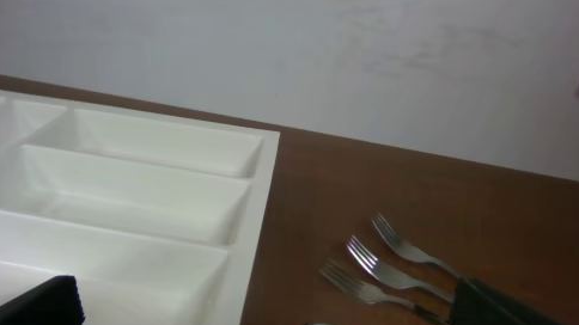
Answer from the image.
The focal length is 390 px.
Determine whether the spot at pixel (60,262) is positioned farther from the camera than the spot at pixel (146,201). Write 1 for yes and 0 for no.
0
How far away from the viewer does the spot at pixel (531,61) sit? Answer in centimeters. Round it. Leave out the unit.
55
How much distance lies between the spot at pixel (60,262) and the spot at pixel (570,322), point to point? Answer in centimeters. Round it. Leave out the unit.
43
What's the camera's distance to the spot at pixel (321,250)? Answer in centimeters. Round it. Leave out the unit.
38
Between the spot at pixel (348,46) and the spot at pixel (531,61), what's the distance? Answer in centimeters. Round it. Leave out the unit.
25
distance from camera to the spot at pixel (570,322)? Answer in centimeters. Round it. Leave out the unit.
35
